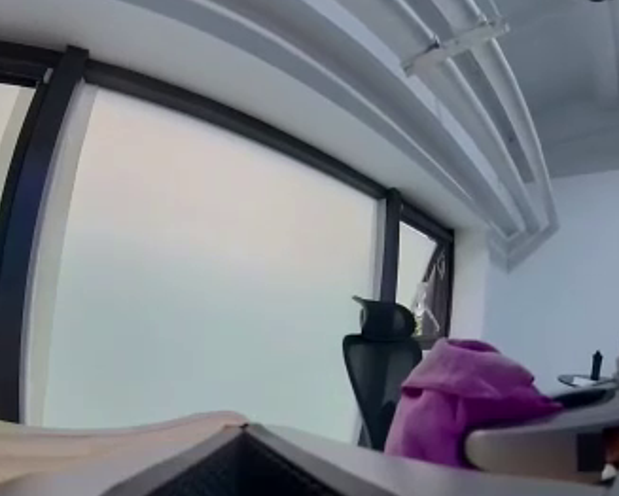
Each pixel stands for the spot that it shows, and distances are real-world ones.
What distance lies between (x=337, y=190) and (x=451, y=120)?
0.621 meters

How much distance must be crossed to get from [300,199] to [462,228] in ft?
4.597

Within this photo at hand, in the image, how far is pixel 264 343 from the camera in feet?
3.613

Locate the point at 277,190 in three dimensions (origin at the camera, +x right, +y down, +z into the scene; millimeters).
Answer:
(-129, -243, 1199)

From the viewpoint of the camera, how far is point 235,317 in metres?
1.026

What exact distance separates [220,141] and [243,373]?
913 millimetres

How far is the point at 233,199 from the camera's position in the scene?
1.059 meters

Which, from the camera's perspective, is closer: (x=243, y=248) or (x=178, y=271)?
(x=178, y=271)

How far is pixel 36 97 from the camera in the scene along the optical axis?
542 mm

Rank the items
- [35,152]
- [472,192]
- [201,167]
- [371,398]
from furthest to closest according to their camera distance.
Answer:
[472,192] > [201,167] > [371,398] > [35,152]

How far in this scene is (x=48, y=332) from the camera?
58.6 cm

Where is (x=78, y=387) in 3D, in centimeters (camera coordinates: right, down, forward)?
(-69.3, 42.3, 62.0)

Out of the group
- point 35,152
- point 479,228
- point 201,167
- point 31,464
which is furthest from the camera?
point 479,228

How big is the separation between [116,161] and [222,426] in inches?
33.39

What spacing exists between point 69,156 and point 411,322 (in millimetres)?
1314

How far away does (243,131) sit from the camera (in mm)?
1060

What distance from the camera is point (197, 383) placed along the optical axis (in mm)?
895

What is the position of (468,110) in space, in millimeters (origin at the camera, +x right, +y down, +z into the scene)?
(703, -594, 1193)

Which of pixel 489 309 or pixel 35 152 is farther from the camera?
pixel 489 309

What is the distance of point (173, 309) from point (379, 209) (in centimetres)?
122.4

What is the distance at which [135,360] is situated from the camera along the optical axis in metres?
0.757

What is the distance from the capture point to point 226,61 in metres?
0.771

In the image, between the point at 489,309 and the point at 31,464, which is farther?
the point at 489,309
